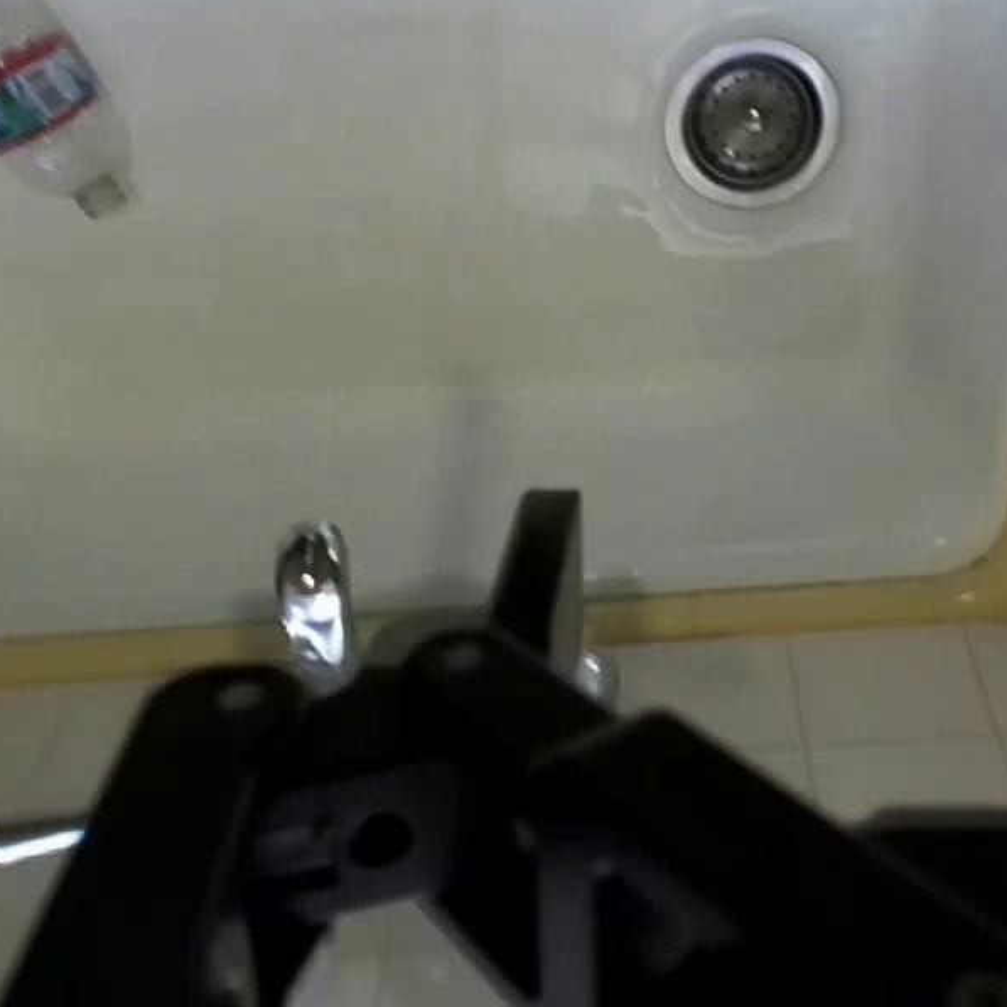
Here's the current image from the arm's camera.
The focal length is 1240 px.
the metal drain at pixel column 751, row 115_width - 10.2 centimetres
